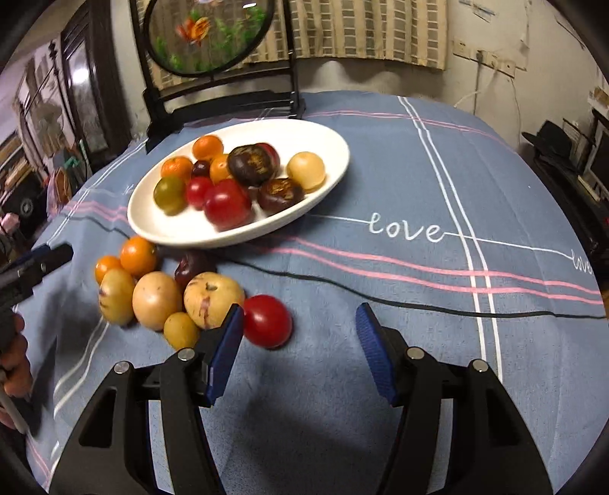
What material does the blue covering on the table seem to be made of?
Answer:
fabric
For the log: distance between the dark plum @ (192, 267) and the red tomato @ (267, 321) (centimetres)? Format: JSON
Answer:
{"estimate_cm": 7.4}
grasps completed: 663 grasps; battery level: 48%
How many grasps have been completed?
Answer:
663 grasps have been completed.
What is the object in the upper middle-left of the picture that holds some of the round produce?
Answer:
a white oval dish
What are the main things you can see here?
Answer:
tablecloth, oval dish, fruits and vegetables, gripper jaws
